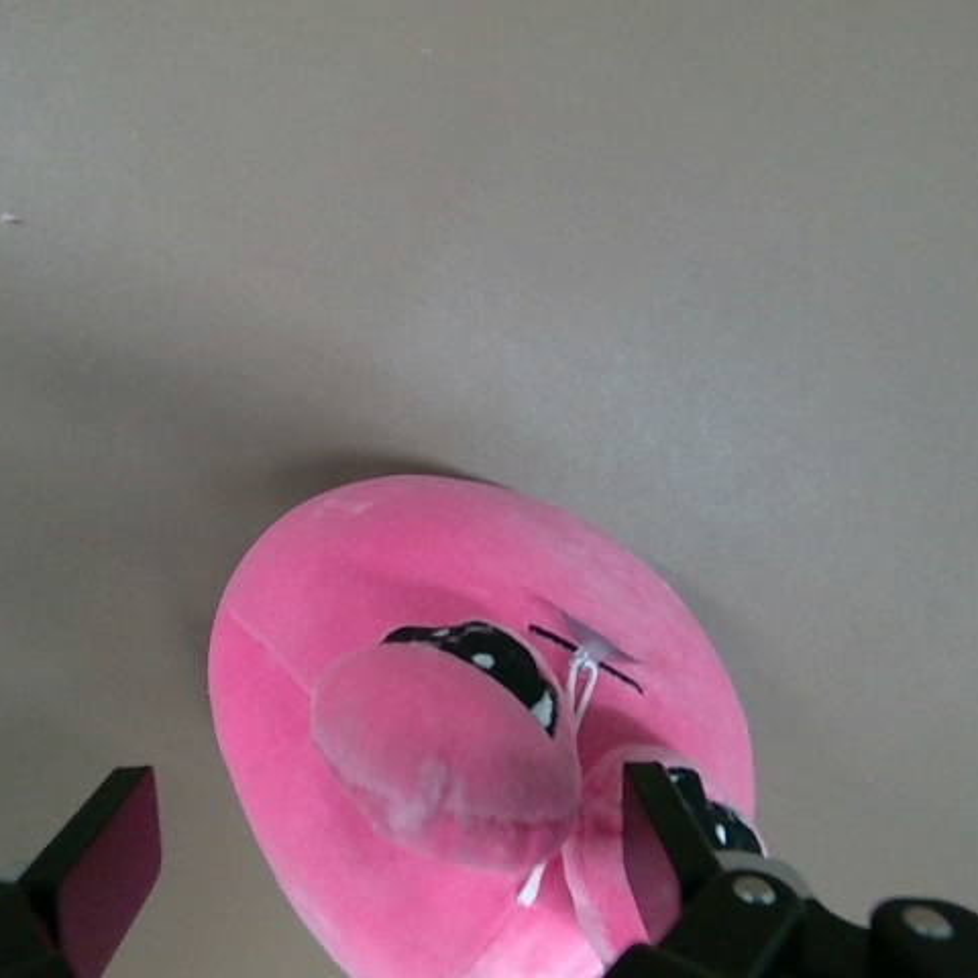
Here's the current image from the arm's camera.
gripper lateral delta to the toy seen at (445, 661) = right 1.1 centimetres
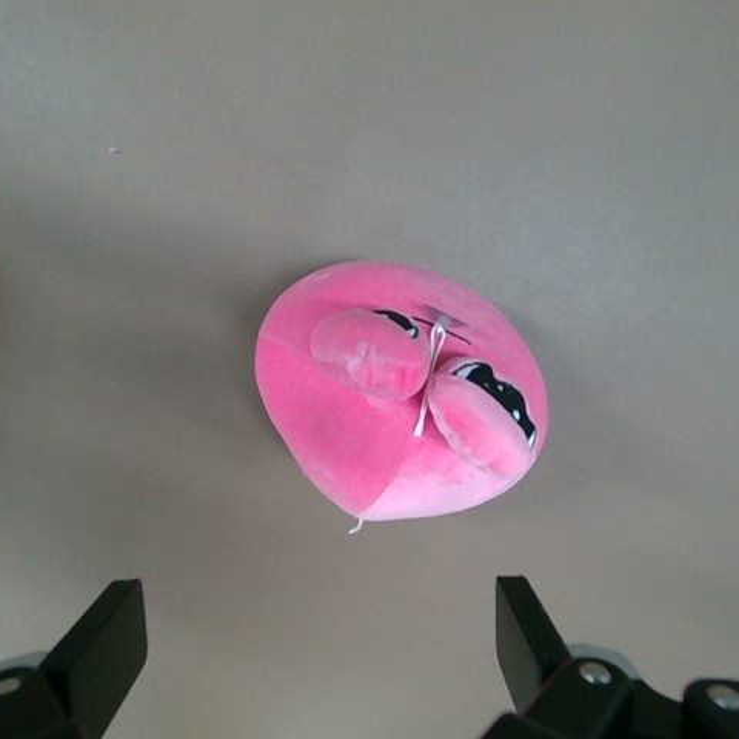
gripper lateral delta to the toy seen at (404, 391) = right 3.0 centimetres
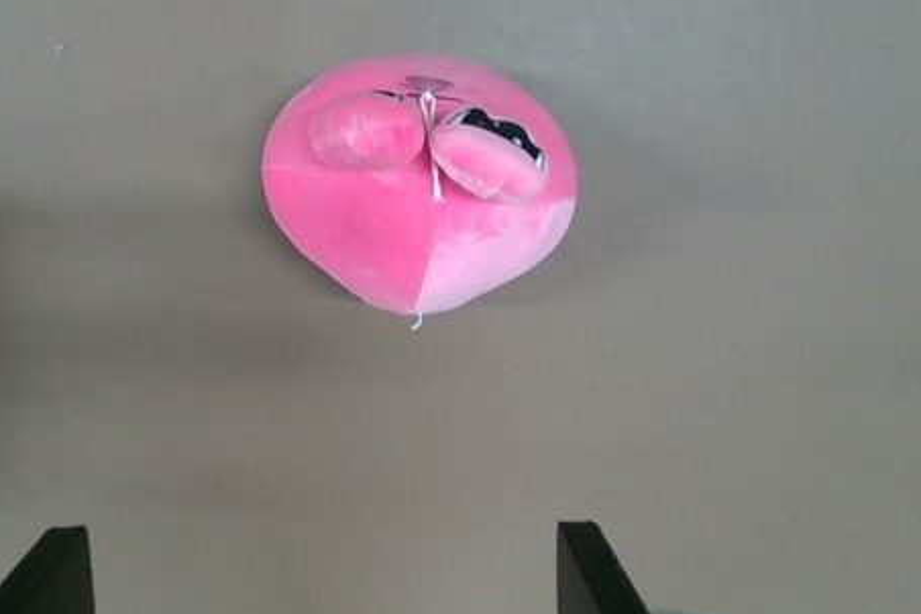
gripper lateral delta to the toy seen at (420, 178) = right 3.4 centimetres
